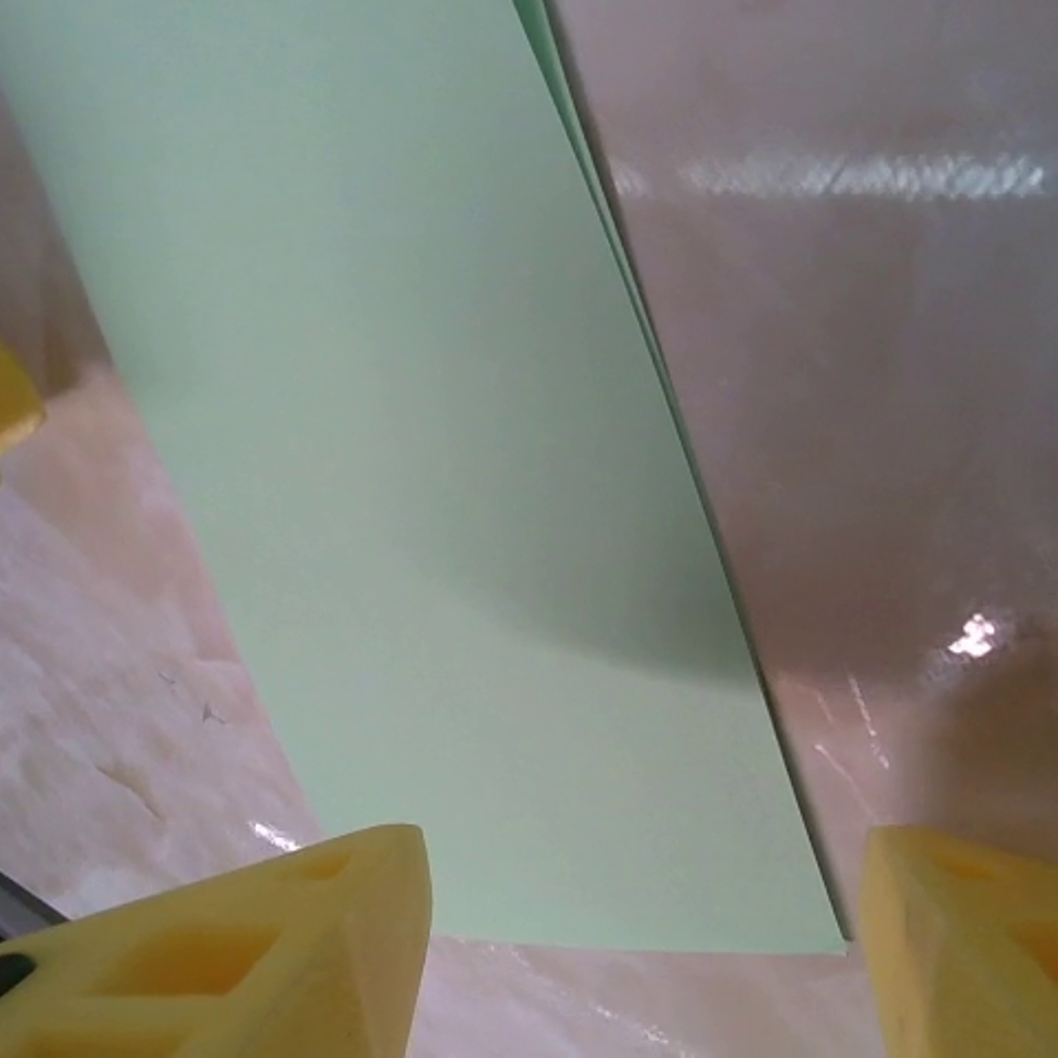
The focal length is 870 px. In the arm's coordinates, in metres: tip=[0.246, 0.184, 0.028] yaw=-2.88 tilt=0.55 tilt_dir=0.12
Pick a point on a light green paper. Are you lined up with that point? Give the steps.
Light green paper: at (329, 219)
Where the gripper would land: (722, 776)
Error right in the image ≈ -0.055 m
Error up in the image ≈ 0.064 m
Image right, in the arm's axes = (cos(yaw), sin(yaw)) = (cos(-2.88), sin(-2.88)) = (-0.966, -0.259)
Image up, in the arm's axes = (-sin(yaw), cos(yaw)) = (0.259, -0.966)
Move = error right × image right + error up × image up = -0.055 × (-0.966, -0.259) + 0.064 × (0.259, -0.966) = (0.070, -0.048) m
Goal = tip + move = (0.246, 0.184) + (0.070, -0.048) = (0.316, 0.136) m
Length of the move = √(0.070² + (-0.048)²) = 0.085 m
Lined up (within 0.02 m)? 0.085 ≥ 0.02, so no
